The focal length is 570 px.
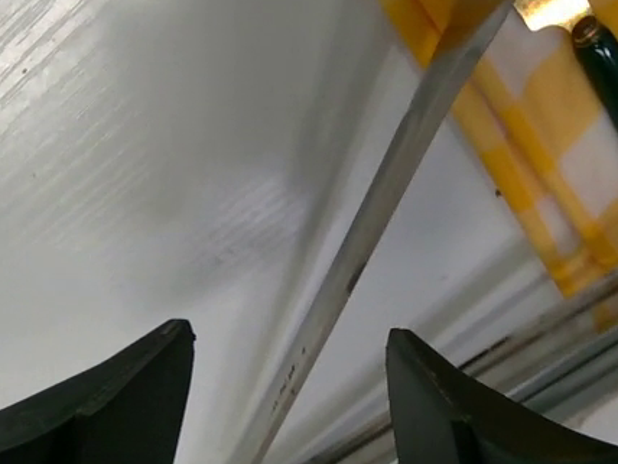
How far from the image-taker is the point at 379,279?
195 mm

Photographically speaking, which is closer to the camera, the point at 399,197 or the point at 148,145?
the point at 148,145

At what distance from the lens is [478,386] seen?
0.323ft

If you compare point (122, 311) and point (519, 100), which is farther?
point (122, 311)

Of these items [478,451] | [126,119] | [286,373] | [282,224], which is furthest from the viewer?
[286,373]

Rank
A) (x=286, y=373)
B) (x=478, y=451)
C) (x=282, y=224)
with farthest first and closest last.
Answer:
(x=286, y=373) → (x=282, y=224) → (x=478, y=451)

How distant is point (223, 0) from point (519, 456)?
0.127 meters

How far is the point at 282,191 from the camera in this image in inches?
6.82

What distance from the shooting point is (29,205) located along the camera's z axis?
16.3cm

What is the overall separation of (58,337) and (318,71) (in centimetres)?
12.0

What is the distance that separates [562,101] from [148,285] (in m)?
0.137

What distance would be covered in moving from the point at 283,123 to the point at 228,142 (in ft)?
0.054

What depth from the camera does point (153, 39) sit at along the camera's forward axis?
14.7 cm

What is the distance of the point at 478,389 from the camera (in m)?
0.096

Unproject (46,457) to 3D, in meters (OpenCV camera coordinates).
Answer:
(-0.033, 0.028, 0.069)

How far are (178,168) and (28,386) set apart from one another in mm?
98

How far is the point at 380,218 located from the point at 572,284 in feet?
0.252

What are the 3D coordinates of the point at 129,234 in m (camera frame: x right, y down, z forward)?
(-0.055, 0.001, 0.172)

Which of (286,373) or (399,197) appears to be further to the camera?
(286,373)

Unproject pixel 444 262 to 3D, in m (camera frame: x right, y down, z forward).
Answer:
(0.047, 0.011, 0.196)

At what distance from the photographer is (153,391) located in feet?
0.378

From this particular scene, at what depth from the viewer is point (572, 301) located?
20.9cm

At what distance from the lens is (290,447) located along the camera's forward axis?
229mm
